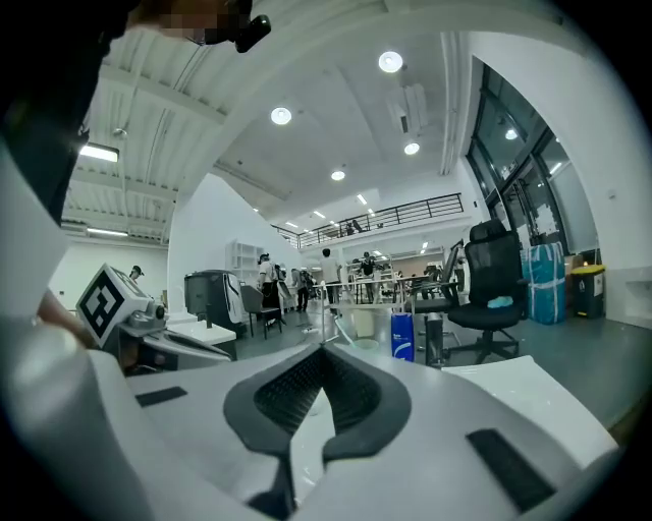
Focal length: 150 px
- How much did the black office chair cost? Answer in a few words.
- Can't tell from the photo.
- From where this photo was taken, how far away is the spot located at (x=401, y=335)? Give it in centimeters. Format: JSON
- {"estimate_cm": 32}
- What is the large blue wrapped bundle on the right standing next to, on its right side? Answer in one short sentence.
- It is standing next to a black bin with a yellow top.
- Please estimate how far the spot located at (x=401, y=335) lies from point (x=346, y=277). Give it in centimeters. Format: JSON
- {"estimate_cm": 578}
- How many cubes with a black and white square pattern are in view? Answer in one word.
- One
